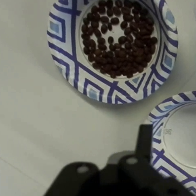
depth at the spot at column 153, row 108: 359 millimetres
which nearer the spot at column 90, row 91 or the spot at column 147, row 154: the spot at column 147, row 154
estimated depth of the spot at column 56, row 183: 109 millimetres
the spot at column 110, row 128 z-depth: 422 millimetres
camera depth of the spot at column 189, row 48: 350 millimetres
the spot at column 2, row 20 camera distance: 416 millimetres
